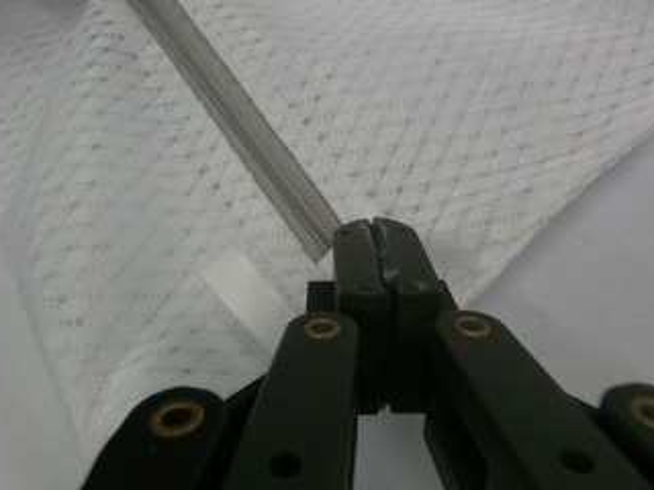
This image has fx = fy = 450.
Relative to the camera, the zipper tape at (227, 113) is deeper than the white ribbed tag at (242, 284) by 4 cm.
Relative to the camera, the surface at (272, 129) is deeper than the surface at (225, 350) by 4 cm.
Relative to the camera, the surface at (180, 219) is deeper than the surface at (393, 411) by 4 cm.
